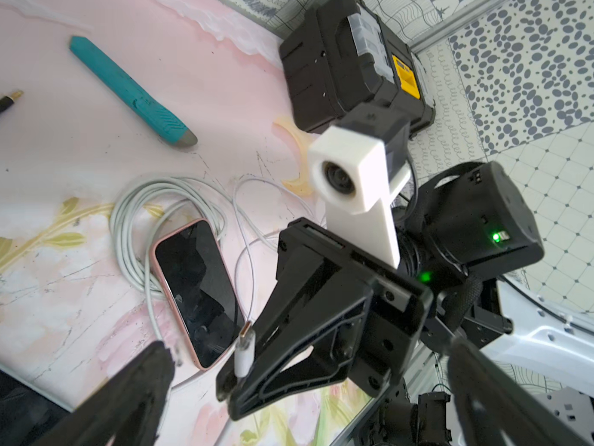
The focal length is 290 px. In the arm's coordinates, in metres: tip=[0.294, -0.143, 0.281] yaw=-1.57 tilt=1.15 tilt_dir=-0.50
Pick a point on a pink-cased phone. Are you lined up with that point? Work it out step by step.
Pink-cased phone: pixel (155, 263)
Where the gripper would land, going straight down: (234, 353)
Offset right in the picture ≈ 0.032 m (measured parallel to the ground, though from here the point appears left of the landing spot)
Offset up in the picture ≈ 0.072 m
Picture right, in the arm's axes = (cos(yaw), sin(yaw)) = (cos(-1.57), sin(-1.57)) = (0.001, -1.000)
Picture up, in the arm's axes = (-sin(yaw), cos(yaw)) = (1.000, 0.001)
Move = offset right * picture right + offset up * picture up = 0.032 * (0.001, -1.000) + 0.072 * (1.000, 0.001) = (0.072, -0.032) m
Goal = tip + move = (0.294, -0.143) + (0.072, -0.032) = (0.366, -0.175) m
Distance to move = sqrt(0.072^2 + (-0.032)^2) = 0.079 m
Lined up (within 0.02 m)? 0.079 >= 0.02, so no
